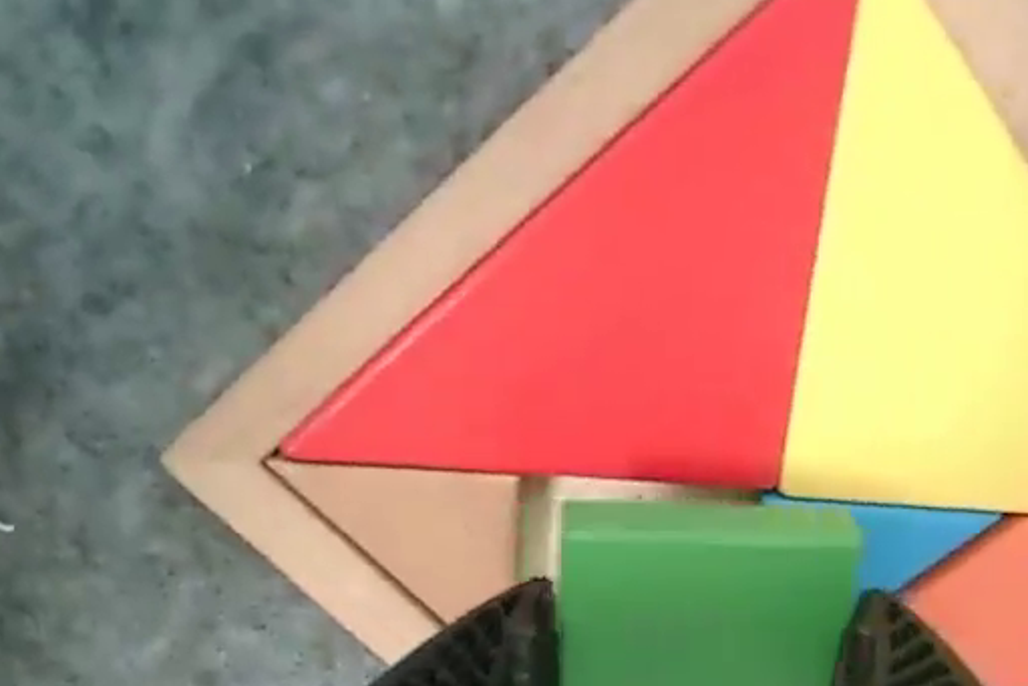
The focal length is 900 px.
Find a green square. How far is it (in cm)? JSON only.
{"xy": [695, 630], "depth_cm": 11.7}
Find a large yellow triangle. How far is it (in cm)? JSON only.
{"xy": [968, 326], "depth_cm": 11.7}
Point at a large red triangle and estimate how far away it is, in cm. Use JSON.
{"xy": [604, 286], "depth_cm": 11.4}
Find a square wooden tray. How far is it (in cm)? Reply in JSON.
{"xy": [385, 270], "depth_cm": 11.5}
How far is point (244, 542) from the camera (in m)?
0.139
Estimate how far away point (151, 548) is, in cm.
13.9
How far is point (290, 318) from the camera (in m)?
0.126
